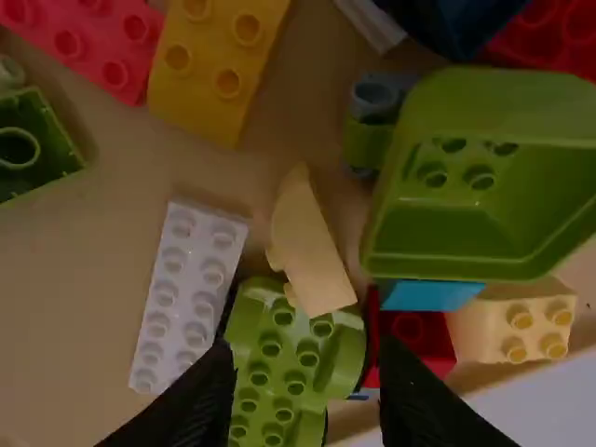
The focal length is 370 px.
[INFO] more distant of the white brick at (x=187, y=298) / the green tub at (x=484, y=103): The white brick.
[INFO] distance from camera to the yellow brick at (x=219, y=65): 11.1 centimeters.
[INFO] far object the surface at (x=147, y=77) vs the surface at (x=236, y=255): The surface at (x=236, y=255).
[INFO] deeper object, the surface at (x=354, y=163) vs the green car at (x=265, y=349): The green car at (x=265, y=349).
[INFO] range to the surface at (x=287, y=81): 13.2 centimeters.
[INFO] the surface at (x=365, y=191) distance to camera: 14.7 centimeters.
